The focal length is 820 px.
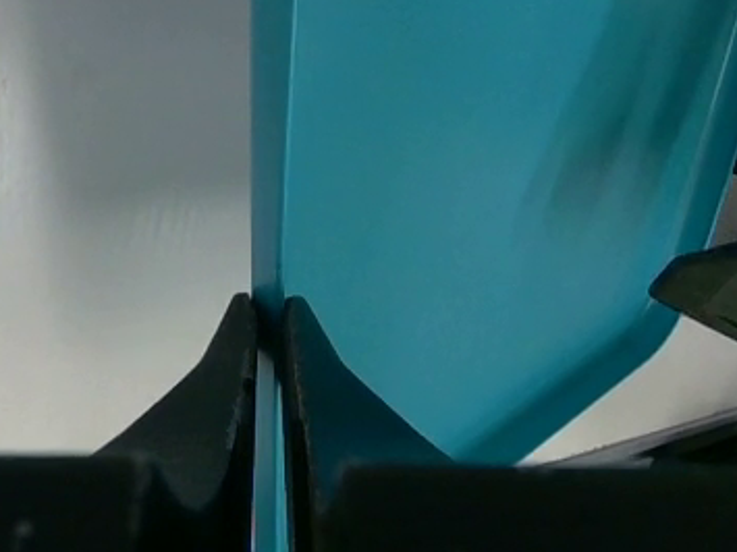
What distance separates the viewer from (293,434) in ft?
0.28

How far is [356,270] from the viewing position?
0.565 feet

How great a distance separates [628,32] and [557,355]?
4.06 inches

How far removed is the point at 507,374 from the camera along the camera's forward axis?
247 millimetres

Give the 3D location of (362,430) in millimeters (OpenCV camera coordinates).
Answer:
(-1, 16, 89)

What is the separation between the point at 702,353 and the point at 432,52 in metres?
0.46

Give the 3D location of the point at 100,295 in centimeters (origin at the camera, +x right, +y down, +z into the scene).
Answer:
(-9.2, 0.7, 27.4)

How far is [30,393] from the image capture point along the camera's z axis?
0.28m

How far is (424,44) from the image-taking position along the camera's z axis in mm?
156

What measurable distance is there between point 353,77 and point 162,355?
184 mm

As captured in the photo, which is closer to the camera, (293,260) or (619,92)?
(293,260)

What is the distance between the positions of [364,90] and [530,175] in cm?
7.0

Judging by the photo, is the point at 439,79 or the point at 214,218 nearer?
the point at 439,79

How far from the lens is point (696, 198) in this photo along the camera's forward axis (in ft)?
0.91

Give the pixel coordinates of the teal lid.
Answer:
(534, 59)

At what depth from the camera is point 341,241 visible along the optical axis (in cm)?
16.4

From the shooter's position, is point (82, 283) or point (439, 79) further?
point (82, 283)

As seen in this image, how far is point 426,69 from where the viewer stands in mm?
160
